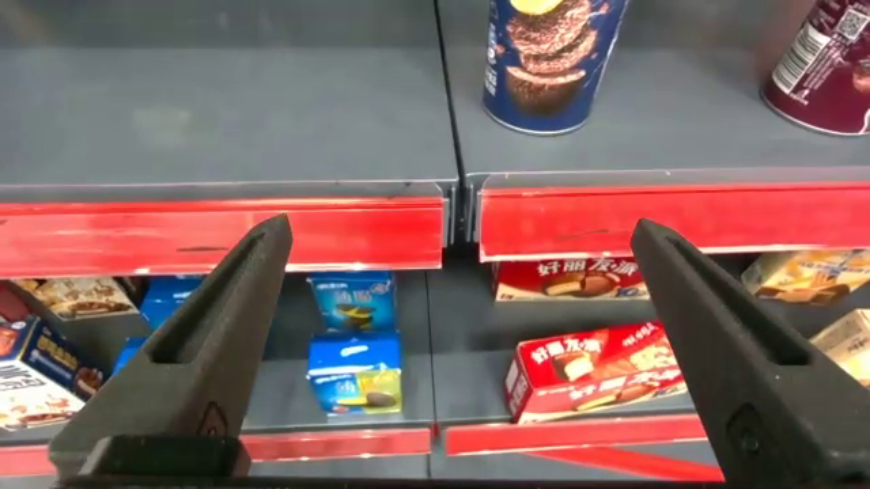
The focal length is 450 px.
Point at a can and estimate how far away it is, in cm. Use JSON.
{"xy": [551, 40], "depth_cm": 21.5}
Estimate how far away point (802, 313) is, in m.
0.648
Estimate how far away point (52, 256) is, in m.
0.236
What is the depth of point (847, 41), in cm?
23.4
